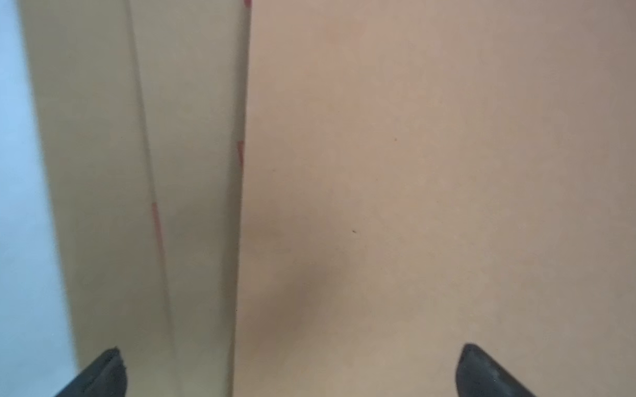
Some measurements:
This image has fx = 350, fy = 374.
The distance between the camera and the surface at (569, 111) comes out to 19.6 cm.
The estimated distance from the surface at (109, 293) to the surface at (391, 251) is 11.2 cm.
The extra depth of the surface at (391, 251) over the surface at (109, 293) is 3.8 cm.
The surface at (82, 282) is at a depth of 11.7 cm.
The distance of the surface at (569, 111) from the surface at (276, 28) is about 15.7 cm.
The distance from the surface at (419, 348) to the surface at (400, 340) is 0.9 cm.
